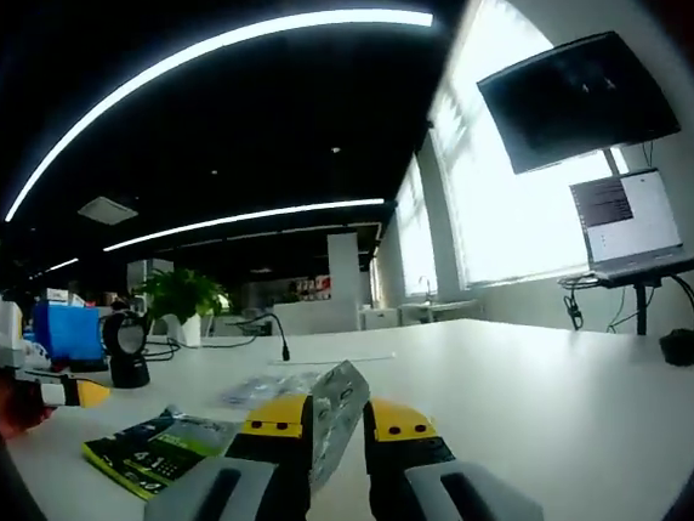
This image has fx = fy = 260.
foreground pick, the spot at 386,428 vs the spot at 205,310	The spot at 386,428
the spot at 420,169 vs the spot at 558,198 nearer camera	The spot at 558,198
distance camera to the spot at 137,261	418 cm
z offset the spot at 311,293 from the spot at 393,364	465 cm
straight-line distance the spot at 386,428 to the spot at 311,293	512 cm
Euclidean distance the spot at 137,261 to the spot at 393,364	592 cm
